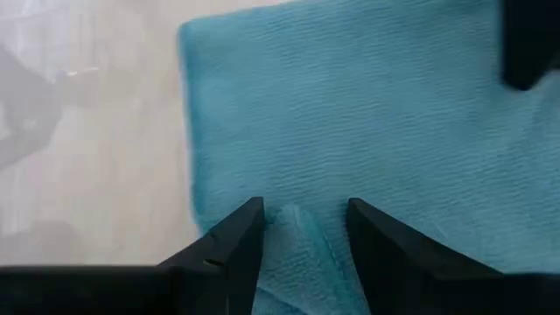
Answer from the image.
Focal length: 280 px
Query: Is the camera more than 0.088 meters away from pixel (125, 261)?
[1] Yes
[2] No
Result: [1]
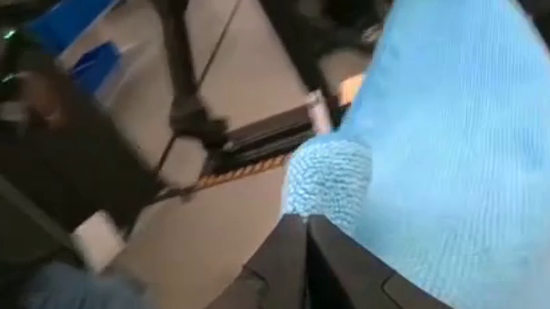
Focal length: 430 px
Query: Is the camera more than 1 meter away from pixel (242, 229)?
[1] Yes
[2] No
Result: [1]
